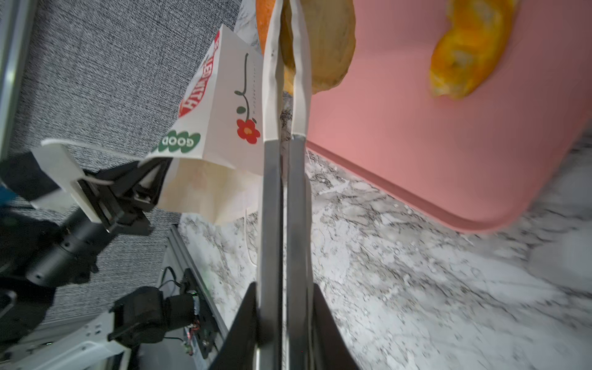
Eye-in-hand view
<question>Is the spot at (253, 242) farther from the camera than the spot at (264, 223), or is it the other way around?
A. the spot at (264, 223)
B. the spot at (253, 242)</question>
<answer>B</answer>
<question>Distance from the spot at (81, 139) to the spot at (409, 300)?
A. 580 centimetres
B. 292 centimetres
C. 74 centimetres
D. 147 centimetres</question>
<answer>C</answer>
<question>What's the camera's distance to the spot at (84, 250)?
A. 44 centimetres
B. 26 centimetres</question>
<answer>B</answer>
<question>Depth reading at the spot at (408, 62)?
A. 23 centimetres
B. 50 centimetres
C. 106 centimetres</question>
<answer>A</answer>
